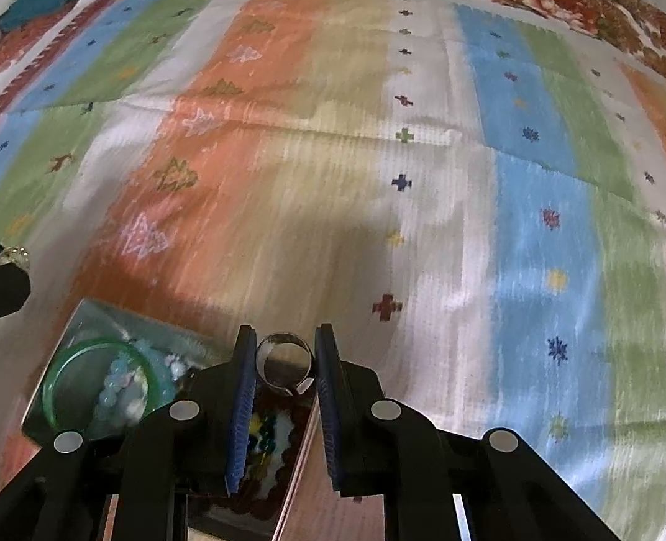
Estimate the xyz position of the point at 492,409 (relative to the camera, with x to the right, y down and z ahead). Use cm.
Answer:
(10.5, 9.0, 22.1)

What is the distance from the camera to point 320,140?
32.5 cm

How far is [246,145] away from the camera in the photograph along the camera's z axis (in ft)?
1.052

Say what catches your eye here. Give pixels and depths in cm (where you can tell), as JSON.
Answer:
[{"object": "green bangle", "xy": [94, 377]}, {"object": "tray", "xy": [57, 358], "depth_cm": 16.1}, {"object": "striped cloth", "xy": [355, 166], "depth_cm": 31.3}, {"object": "coloured beads", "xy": [265, 430], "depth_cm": 21.1}, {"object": "plain silver ring", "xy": [284, 361]}]

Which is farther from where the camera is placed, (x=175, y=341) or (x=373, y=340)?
(x=373, y=340)

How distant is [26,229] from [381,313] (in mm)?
312

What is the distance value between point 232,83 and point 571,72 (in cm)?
48.7

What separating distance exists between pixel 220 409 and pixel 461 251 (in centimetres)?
23.7

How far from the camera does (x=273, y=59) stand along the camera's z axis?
388mm

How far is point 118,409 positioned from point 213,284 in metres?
0.110

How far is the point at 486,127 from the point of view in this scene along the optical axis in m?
0.349

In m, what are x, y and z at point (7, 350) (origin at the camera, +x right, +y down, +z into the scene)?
(-0.242, 0.066, 0.206)

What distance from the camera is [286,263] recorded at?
0.270m

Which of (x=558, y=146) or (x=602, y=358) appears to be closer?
(x=602, y=358)

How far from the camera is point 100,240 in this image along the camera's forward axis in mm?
259

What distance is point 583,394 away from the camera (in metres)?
0.229

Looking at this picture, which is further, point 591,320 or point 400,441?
point 591,320

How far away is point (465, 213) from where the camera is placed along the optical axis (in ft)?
0.963
